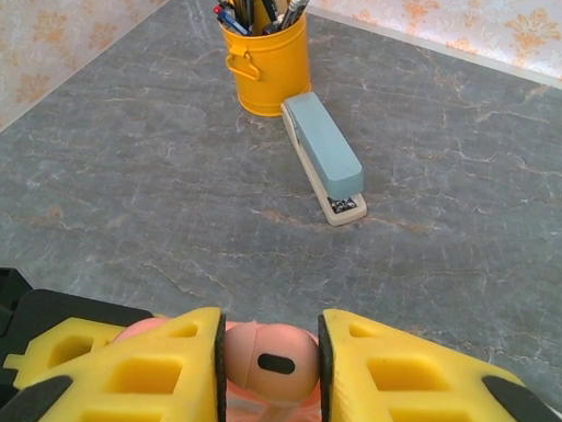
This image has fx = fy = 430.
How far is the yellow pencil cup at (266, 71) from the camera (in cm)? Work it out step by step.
True span ≈ 12.7 cm
Endpoints: (262, 4), (269, 117)
Apparent span = √((269 − 262)² + (117 − 4)²) = 113 px
Depth = focal length × true span / apparent span = 430 × 12.7 / 113 = 48.3 cm
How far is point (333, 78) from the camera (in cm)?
54.1
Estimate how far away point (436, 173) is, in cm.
43.8
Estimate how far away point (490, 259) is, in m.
0.378
